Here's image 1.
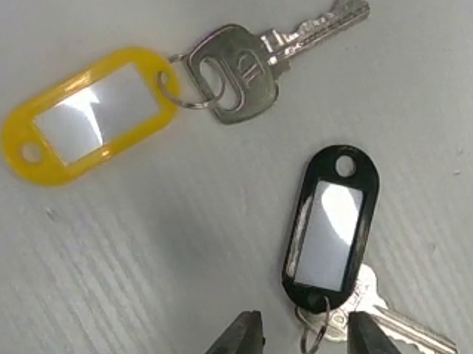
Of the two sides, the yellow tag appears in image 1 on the left.
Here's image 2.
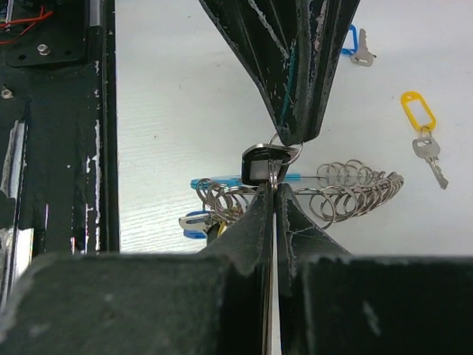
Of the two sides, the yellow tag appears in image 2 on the right.
